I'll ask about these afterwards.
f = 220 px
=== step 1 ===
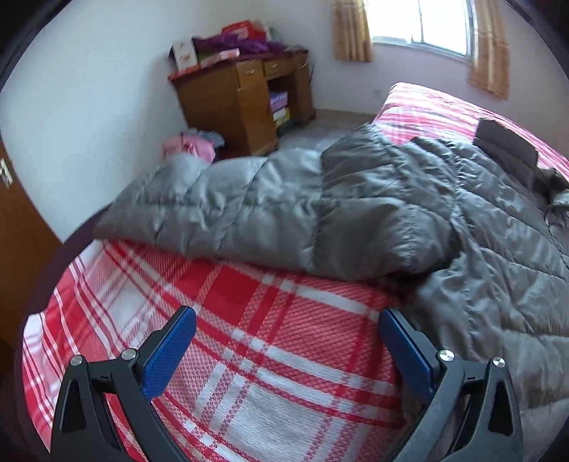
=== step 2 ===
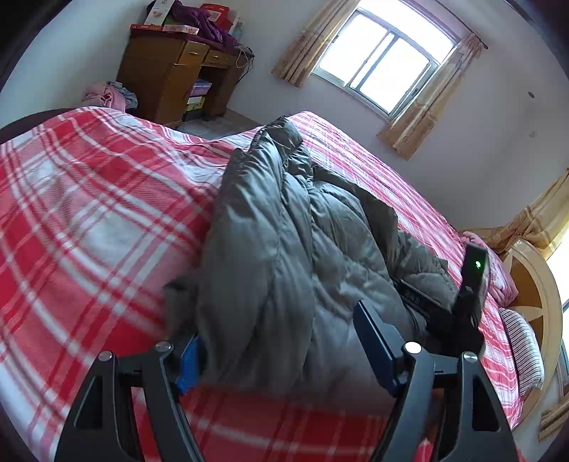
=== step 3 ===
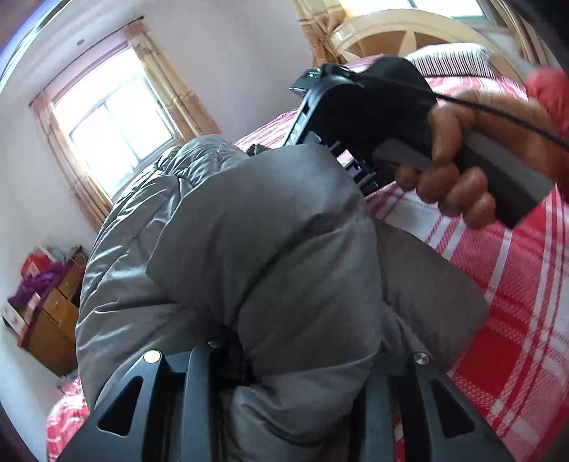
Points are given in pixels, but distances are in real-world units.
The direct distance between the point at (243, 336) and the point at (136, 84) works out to 2.58 m.
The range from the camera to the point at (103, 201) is 1.47 m.
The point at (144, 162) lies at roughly 1.70 m from the camera.
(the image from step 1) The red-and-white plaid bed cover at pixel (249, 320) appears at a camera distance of 0.13 m.
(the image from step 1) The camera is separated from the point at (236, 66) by 0.89 m.
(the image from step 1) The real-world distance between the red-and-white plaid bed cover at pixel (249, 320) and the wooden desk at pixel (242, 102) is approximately 1.31 m.
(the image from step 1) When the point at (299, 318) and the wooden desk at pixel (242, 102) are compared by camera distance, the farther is the wooden desk at pixel (242, 102).
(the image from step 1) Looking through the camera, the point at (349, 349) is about 0.11 m away.
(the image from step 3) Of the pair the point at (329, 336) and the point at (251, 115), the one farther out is the point at (251, 115).
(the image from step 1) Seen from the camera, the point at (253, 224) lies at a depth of 0.15 m.
